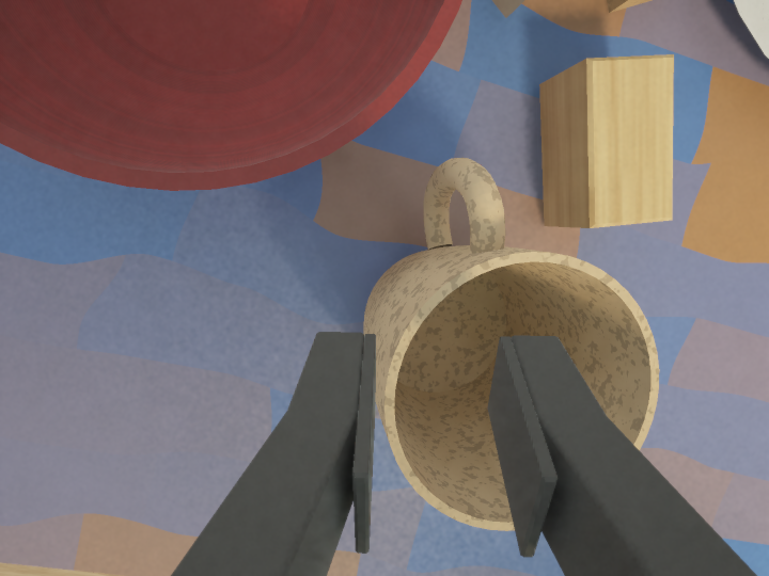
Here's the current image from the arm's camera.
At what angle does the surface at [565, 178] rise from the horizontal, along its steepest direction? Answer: 90 degrees
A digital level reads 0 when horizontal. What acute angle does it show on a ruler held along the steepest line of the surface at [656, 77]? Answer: 0 degrees
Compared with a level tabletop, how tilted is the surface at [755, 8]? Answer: 18 degrees
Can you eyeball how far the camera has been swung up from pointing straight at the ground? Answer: 13 degrees
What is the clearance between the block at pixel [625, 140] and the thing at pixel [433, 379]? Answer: 28 millimetres
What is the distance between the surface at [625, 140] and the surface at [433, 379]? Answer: 124 millimetres
